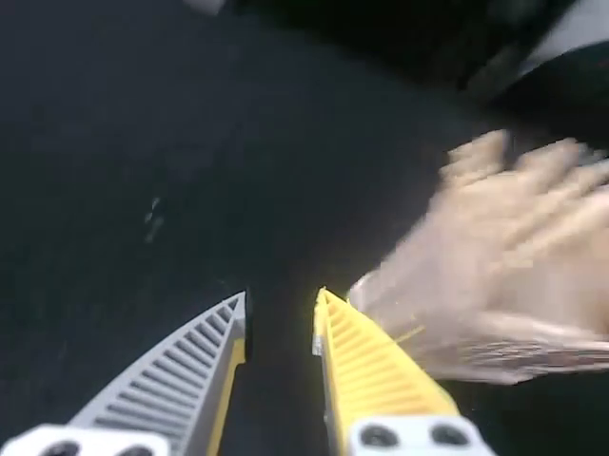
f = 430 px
[request] How far does the spot at pixel 80,237 lie from the point of view of this shot? A rough figure will do.
[reply] 31 cm
[request] ok so the spot at pixel 265,334 and the spot at pixel 419,171, which one is further away from the camera in this shot
[reply] the spot at pixel 419,171
[request] Give the 3D distance separating the spot at pixel 46,373 and the spot at pixel 80,237. A rough figure will do.
[reply] 9 cm
[request] What distance is the spot at pixel 523,148 from the camera at? A rough figure will do.
[reply] 40 cm
[request] Which one is farther, camera-wise: the spot at pixel 46,373 or the spot at pixel 295,119?
[reply] the spot at pixel 295,119
[request] What is the depth value of the spot at pixel 177,154? A rough figure will do.
[reply] 35 cm
[request] how far is it the spot at pixel 177,154 to the spot at pixel 265,334
A rough figure will do.
[reply] 16 cm
